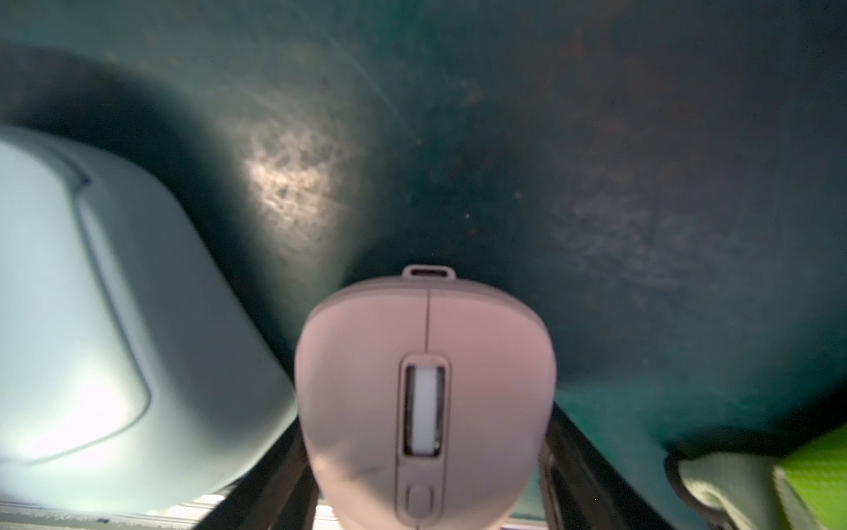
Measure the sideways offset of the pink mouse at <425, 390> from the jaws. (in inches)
0.2 inches to the left
